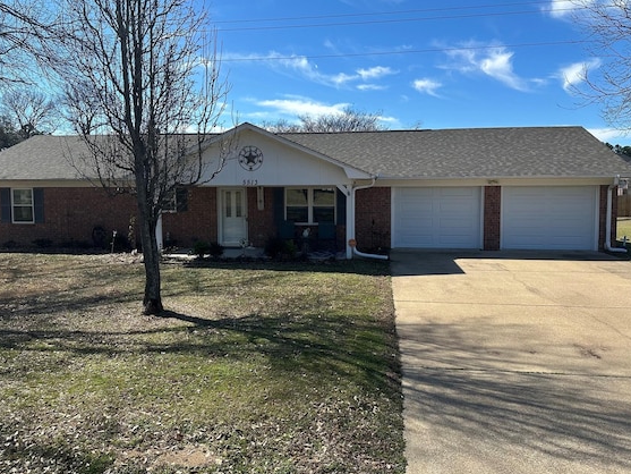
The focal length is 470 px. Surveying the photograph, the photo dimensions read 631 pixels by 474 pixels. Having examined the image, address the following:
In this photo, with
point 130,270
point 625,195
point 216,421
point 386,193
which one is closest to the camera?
point 216,421

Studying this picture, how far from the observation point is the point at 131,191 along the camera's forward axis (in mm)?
7500

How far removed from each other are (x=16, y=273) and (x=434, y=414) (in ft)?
35.9

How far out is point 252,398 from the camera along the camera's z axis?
13.9 feet

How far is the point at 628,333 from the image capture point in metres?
6.34

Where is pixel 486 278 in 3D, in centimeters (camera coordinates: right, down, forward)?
(384, 93, 1046)

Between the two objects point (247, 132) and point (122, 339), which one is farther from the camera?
point (247, 132)

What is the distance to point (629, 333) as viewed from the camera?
20.8ft

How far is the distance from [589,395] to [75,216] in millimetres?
16111

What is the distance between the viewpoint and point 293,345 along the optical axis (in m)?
5.76

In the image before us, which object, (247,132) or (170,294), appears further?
(247,132)

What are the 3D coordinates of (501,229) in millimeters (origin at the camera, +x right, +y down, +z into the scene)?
(6048, -243, 15134)

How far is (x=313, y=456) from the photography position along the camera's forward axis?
3340 mm

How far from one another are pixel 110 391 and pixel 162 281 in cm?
599

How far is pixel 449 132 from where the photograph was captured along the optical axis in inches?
737

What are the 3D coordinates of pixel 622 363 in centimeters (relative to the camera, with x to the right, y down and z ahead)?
(345, 142, 524)

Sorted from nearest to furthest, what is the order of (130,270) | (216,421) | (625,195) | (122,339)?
(216,421) < (122,339) < (130,270) < (625,195)

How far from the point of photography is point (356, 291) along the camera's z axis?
908cm

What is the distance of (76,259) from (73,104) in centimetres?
795

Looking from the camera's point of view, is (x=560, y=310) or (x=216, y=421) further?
(x=560, y=310)

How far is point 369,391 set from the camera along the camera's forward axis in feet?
14.5

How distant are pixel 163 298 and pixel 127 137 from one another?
3.02m

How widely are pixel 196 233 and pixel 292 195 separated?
3.45m
